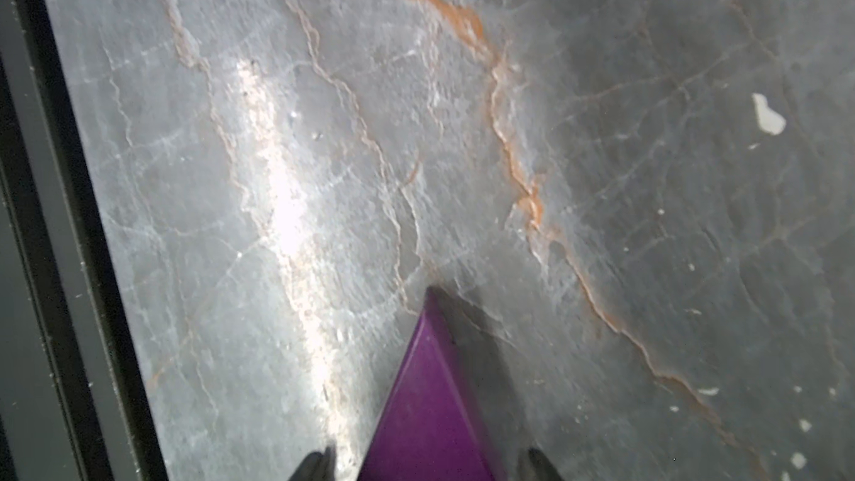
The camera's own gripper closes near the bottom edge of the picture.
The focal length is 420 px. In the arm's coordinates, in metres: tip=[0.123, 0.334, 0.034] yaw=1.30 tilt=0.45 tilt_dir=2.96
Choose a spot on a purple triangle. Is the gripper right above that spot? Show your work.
Purple triangle: pixel (431, 443)
Spot straight below the gripper: (427, 466)
Offset right in the picture ≈ 0.002 m
Offset up in the picture ≈ 0.005 m
Picture right, in the arm's axes = (cos(yaw), sin(yaw)) = (cos(1.30), sin(1.30)) = (0.267, 0.964)
Picture up, in the arm's axes = (-sin(yaw), cos(yaw)) = (-0.964, 0.267)
Move = offset right × picture right + offset up × picture up = 0.002 × (0.267, 0.964) + 0.005 × (-0.964, 0.267) = (-0.004, 0.003) m
Target = tip + move = (0.123, 0.334) + (-0.004, 0.003) = (0.119, 0.337) m
Length of the move = √((-0.004)² + 0.003²) = 0.005 m
Lined up (within 0.02 m)? 0.005 < 0.02, so yes
